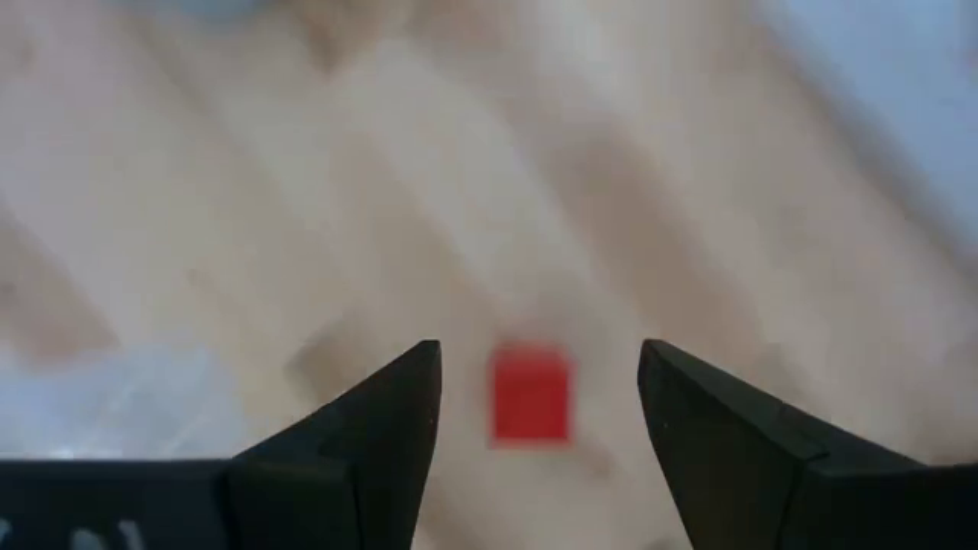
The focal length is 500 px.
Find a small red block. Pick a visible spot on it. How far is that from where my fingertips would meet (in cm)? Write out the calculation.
Where the fingertips would meet: pixel (542, 361), depth: about 10.9 cm
Small red block: pixel (532, 393), depth: about 18.0 cm
Forward = object depth - fingertip depth = 18.0 - 10.9 = 7.1 cm
Right of the fingertips: about 0.3 cm
Down from the fingertips: about 2.4 cm
Straight-line distance = sqrt(forward^2 + right^2 + down^2) = sqrt(7.1^2 + 0.3^2 + 2.4^2) = 7.5 cm
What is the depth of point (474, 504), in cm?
21.0
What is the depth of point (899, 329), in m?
0.20
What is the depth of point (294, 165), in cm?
19.4
